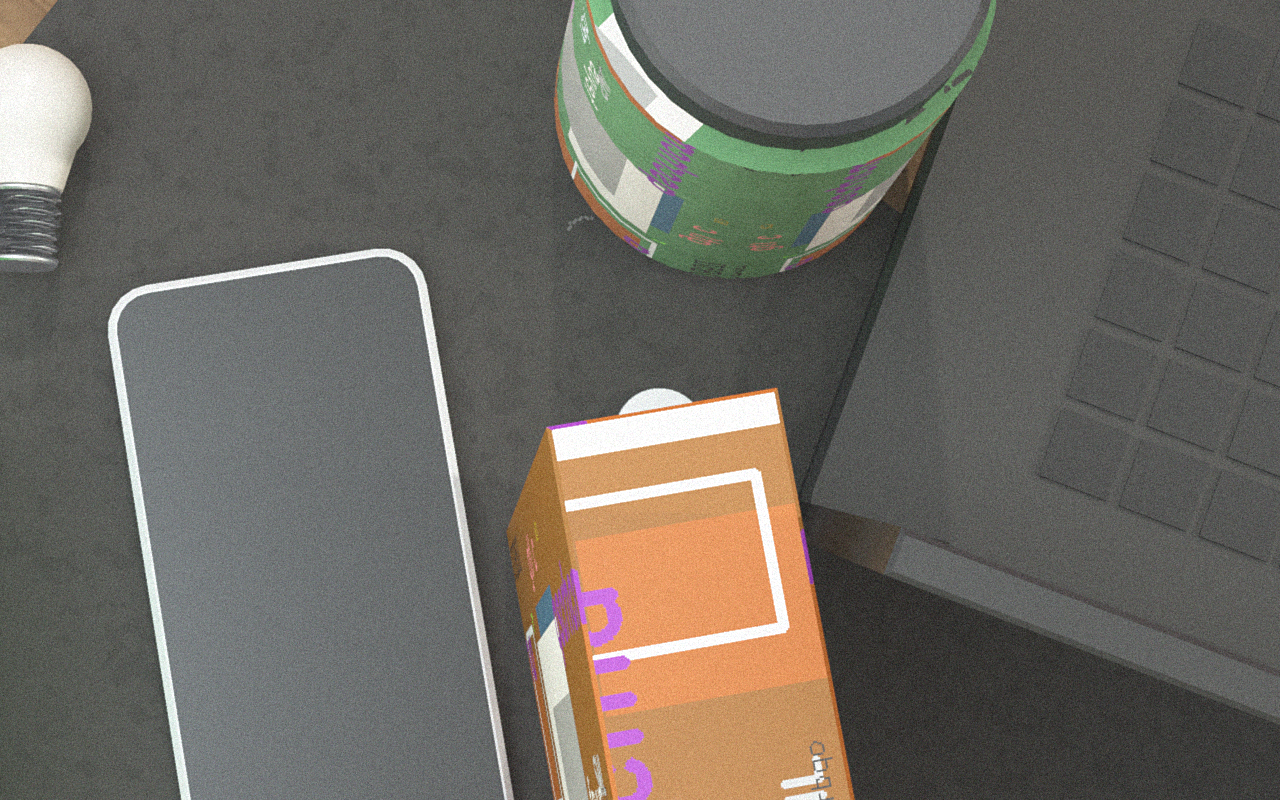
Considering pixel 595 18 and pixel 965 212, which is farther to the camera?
pixel 965 212

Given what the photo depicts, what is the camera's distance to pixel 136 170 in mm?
781

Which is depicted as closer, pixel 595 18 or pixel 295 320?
pixel 595 18

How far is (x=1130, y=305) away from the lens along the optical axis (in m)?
0.780

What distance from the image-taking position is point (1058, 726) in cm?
77.9

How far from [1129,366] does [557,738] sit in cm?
15.9

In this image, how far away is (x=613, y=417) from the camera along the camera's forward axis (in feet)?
1.969

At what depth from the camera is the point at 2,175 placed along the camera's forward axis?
29.76 inches

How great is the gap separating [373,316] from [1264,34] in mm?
211

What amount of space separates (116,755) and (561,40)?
187mm

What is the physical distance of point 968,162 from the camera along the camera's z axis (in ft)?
2.569

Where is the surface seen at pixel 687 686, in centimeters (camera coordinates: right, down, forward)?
(0.8, 4.8, 59.4)

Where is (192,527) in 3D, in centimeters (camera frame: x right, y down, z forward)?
(-9.7, 2.8, 76.3)

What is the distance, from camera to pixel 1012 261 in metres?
0.781

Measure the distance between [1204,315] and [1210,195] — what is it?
2.8 cm

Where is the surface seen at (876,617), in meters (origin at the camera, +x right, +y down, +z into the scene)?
(0.052, 0.048, 0.780)

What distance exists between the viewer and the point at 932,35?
25.68 inches

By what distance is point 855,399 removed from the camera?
77.4 centimetres

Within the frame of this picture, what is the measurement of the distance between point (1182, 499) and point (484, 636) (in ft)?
0.514

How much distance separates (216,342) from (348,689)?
0.081 m
